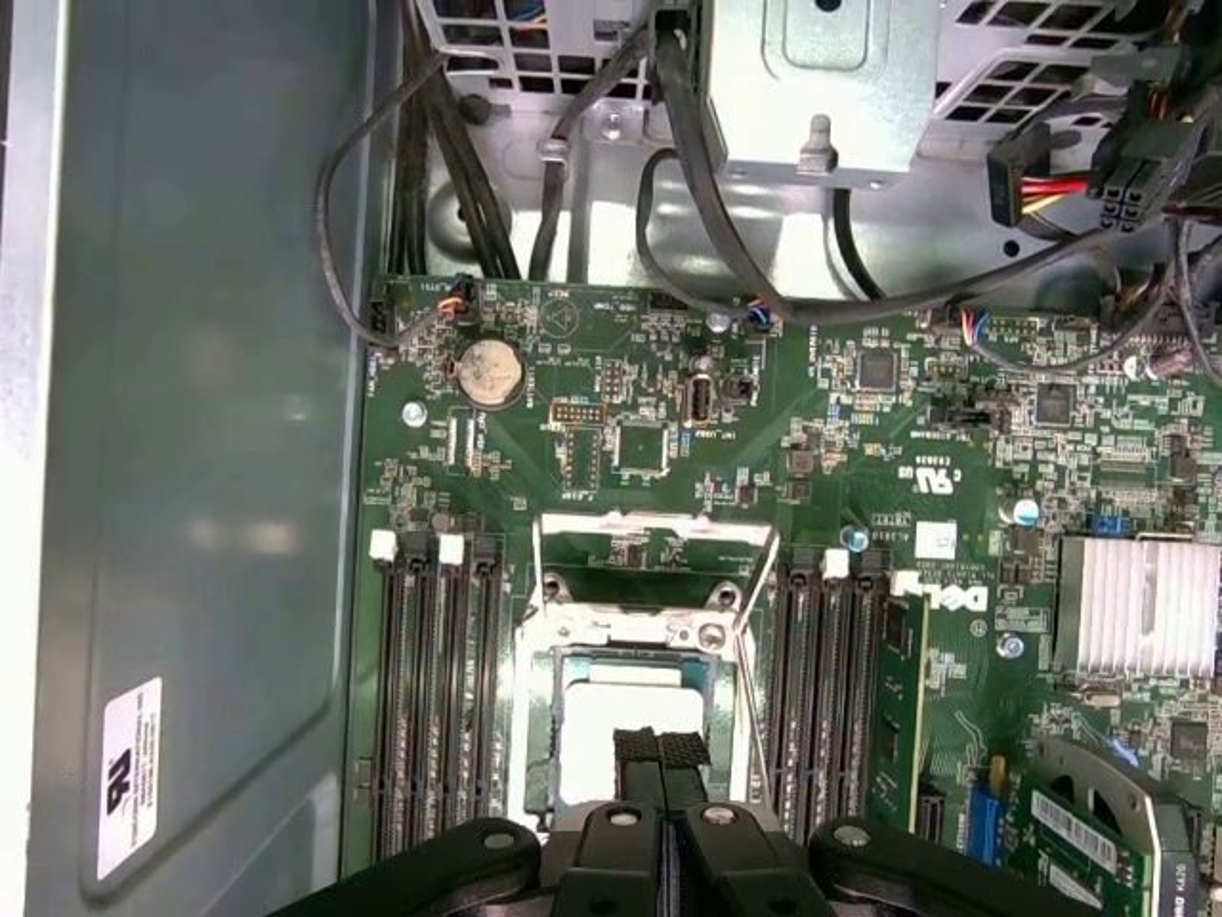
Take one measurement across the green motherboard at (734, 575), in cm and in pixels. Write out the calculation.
Physical size ≈ 22.7 cm
Opposite edges: (356, 575), (1060, 575)
Apparent size = 1060 - 356 = 704 px
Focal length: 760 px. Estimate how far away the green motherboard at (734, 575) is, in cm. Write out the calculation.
Distance from the camera = focal length × physical size / apparent size = 760 × 22.7 / 704 = 24.5 cm
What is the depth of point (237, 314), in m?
0.156
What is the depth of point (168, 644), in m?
0.140
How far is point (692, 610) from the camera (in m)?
0.229
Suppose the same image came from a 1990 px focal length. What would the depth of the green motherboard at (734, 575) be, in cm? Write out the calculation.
Distance from the camera = focal length × physical size / apparent size = 1990 × 22.7 / 704 = 64.2 cm
